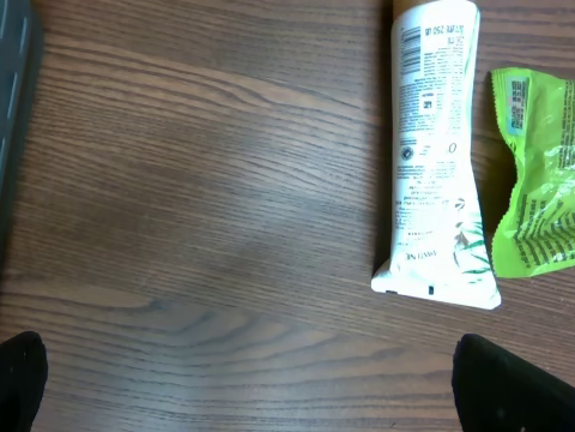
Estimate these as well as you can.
What's the lateral misalignment of the green snack bag at [561, 232] relative to the jaws (centimeters)?
right by 21.0 centimeters
Left/right offset of the white tube at [436, 269] with respect to the end effector (centimeters)?
right by 11.9 centimeters
Going 30 centimeters along the direction the fingers point: short of the white tube at [436, 269] still?
no
How much distance separates the camera from the green snack bag at [561, 232] (centimeters)?
25.5 centimeters
